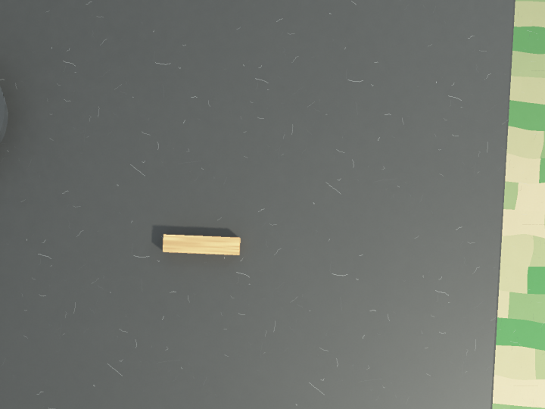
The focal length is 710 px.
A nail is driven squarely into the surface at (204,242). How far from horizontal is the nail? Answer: approx. 90°
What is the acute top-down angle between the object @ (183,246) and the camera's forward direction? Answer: approx. 87°
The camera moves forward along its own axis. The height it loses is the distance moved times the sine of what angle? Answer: approx. 84°
